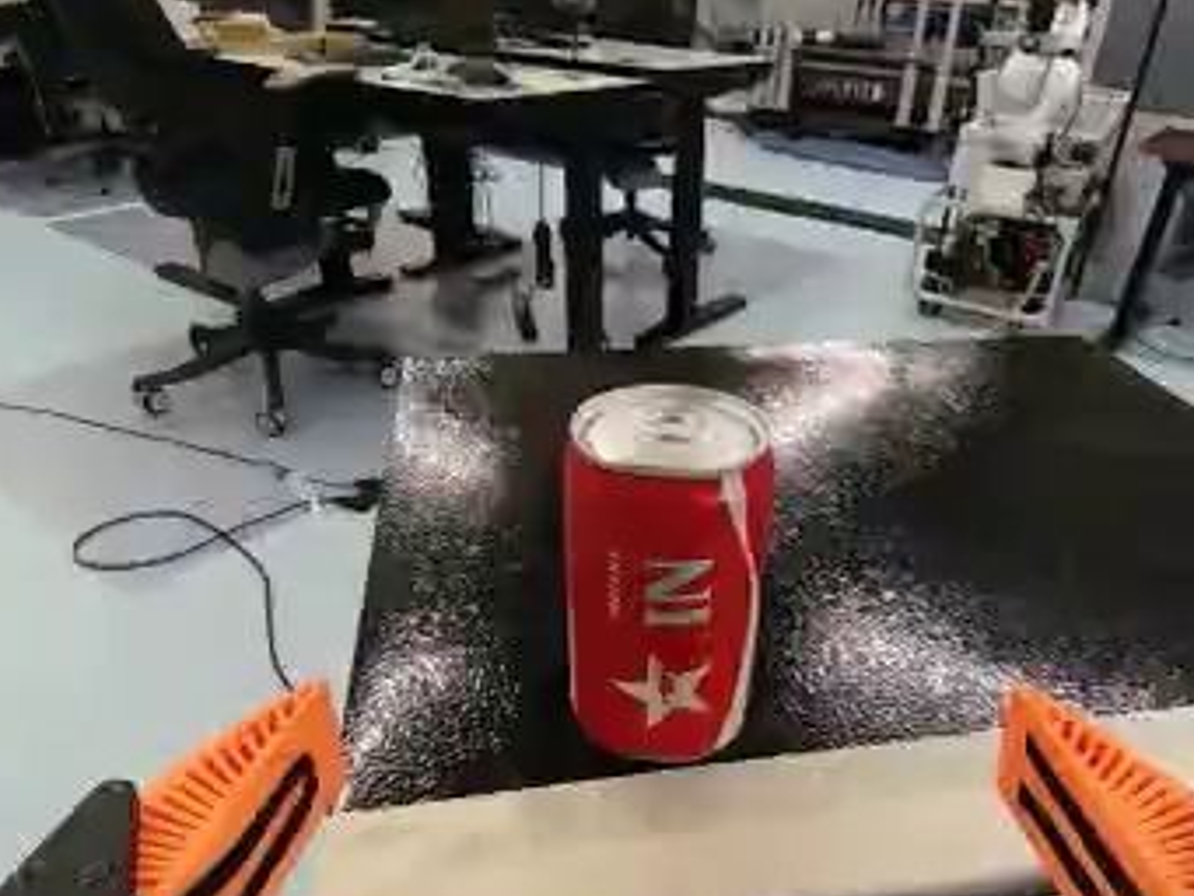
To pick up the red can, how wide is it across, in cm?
5.4 centimeters
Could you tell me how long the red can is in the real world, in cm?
I make the red can about 11.2 centimeters.
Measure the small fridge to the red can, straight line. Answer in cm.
About 21.5 centimeters apart.
